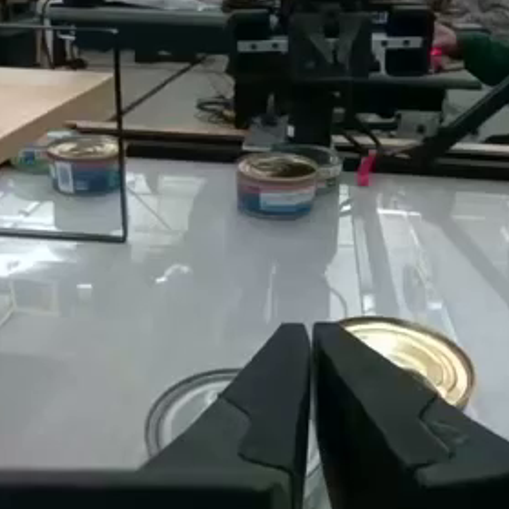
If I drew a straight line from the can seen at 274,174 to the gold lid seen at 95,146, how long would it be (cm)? around 19.4 centimeters
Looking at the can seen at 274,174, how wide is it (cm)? around 7.8 centimeters
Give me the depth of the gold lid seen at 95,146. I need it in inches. around 24.7 inches
